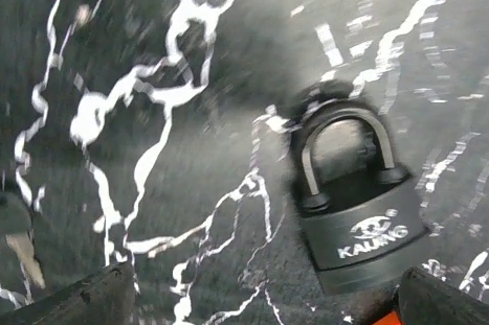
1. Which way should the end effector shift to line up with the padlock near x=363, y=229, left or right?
right
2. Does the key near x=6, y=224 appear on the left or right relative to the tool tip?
left
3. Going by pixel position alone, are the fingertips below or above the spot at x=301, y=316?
above
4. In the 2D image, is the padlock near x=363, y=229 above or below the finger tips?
above
